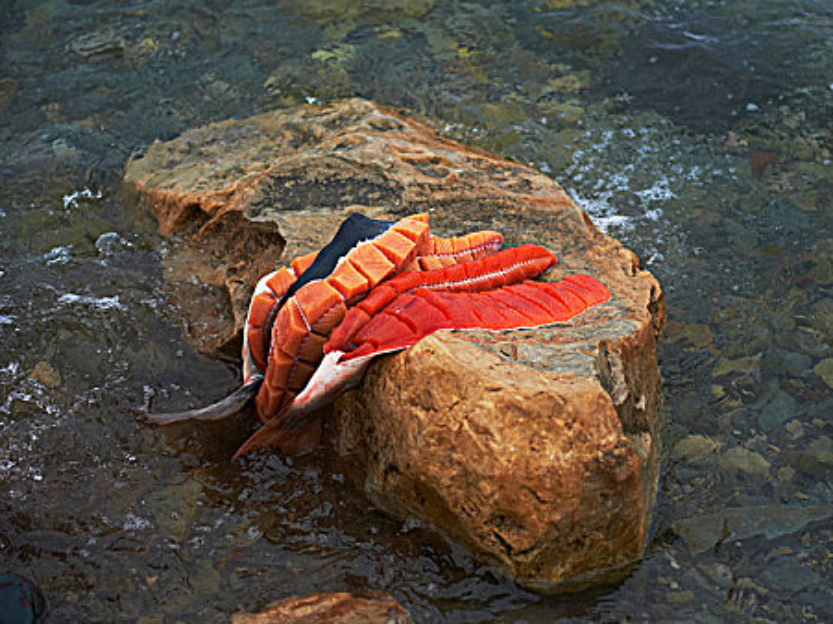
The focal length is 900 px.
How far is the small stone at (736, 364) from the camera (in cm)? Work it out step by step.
Edge pixels: (712, 370), (760, 363)
Physical size ≈ 23.9 cm
Size in pixels = sqrt((760 - 712)^2 + (370 - 363)^2) = 49 px
Depth = focal length * physical size / size in pixels = 900 * 23.9 / 49 = 439.0 cm
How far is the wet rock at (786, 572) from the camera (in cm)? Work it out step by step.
Edge pixels: (760, 576), (819, 576)
Physical size ≈ 22.4 cm
Size in pixels = 819 - 760 = 59 px
Depth = focal length * physical size / size in pixels = 900 * 22.4 / 59 = 341.7 cm
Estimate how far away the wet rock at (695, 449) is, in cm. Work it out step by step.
Edge pixels: (673, 448), (721, 447)
Physical size ≈ 21.4 cm
Size in pixels = sqrt((721 - 673)^2 + (448 - 447)^2) = 48 px
Depth = focal length * physical size / size in pixels = 900 * 21.4 / 48 = 401.2 cm
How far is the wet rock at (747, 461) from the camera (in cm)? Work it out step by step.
Edge pixels: (720, 454), (770, 468)
Physical size ≈ 22.4 cm
Size in pixels = sqrt((770 - 720)^2 + (468 - 454)^2) = 52 px
Depth = focal length * physical size / size in pixels = 900 * 22.4 / 52 = 387.7 cm
